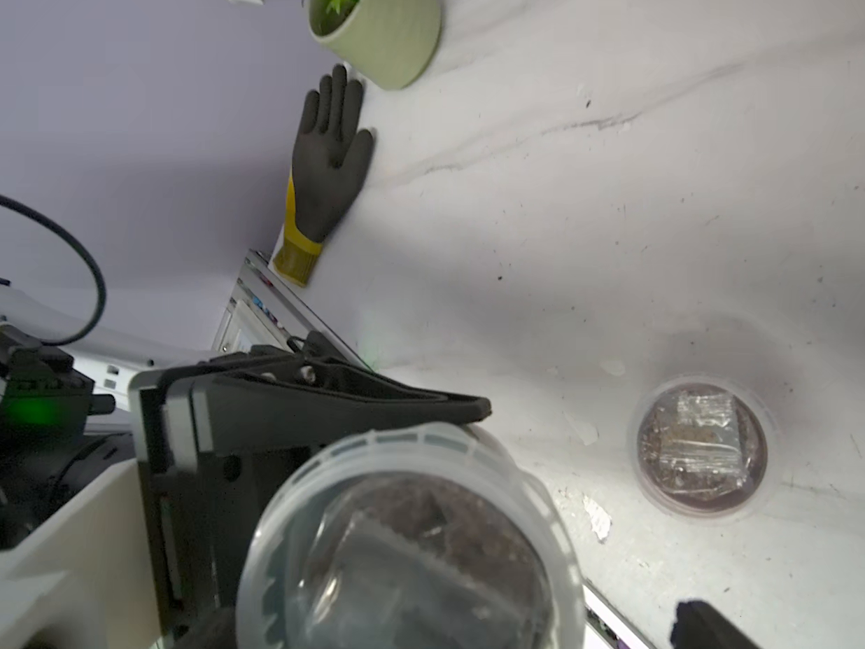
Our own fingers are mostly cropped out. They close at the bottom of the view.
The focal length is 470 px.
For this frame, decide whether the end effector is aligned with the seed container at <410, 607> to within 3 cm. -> yep
